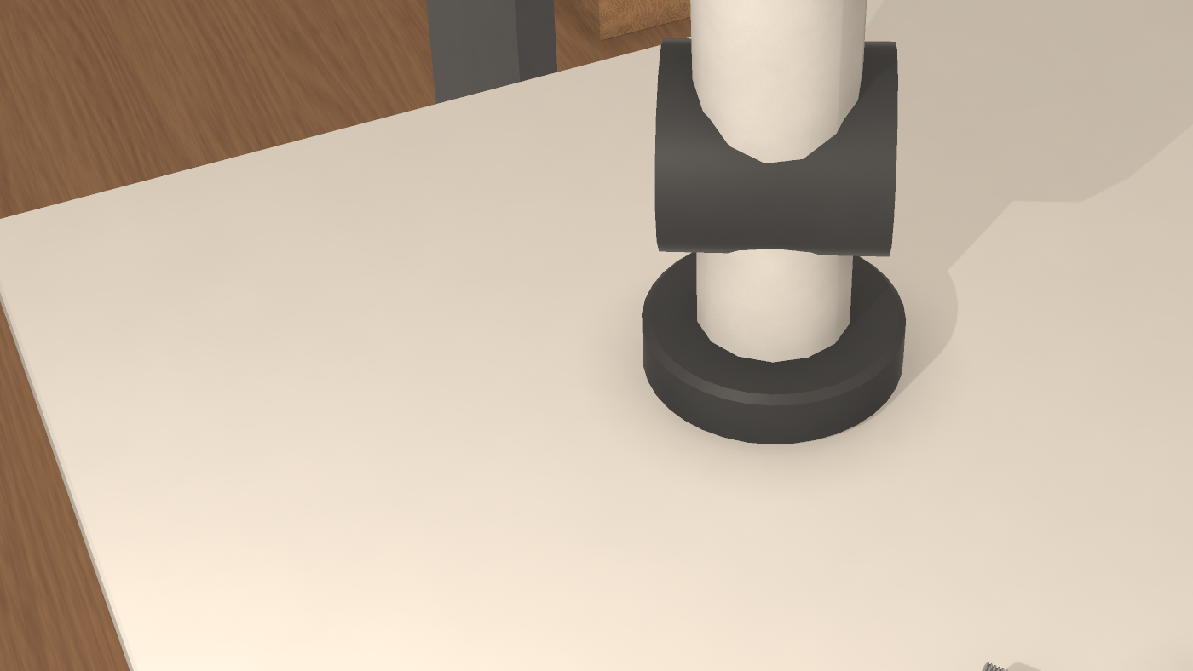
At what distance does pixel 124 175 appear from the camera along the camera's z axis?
2.766m

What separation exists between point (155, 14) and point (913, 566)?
6.805 feet

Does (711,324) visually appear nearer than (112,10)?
Yes

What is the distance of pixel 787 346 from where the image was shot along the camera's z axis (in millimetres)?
1213

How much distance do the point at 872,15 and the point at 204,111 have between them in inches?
58.59

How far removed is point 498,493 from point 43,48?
1939 millimetres

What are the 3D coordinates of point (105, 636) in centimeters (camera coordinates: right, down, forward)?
(-46.1, 28.3, 221.6)

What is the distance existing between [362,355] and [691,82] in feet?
0.868

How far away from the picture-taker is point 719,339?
1226mm

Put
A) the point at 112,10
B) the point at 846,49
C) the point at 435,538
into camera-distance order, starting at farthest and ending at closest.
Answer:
the point at 112,10
the point at 435,538
the point at 846,49

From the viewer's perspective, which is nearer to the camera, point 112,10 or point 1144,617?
point 1144,617

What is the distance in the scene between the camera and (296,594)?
1.154m

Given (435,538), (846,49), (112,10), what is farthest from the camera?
(112,10)

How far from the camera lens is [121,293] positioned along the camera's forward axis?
133.5cm

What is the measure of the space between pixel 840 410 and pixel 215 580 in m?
0.327

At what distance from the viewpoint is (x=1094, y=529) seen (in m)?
1.169

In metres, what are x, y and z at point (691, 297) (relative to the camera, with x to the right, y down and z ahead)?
(0.051, -0.020, 1.260)

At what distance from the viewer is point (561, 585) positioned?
3.780ft

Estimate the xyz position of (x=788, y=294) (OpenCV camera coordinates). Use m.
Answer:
(0.097, -0.021, 1.190)

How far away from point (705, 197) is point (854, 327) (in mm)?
143

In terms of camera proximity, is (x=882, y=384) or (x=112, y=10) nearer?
(x=882, y=384)

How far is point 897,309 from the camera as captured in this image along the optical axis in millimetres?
1247

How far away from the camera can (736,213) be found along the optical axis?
114.1cm
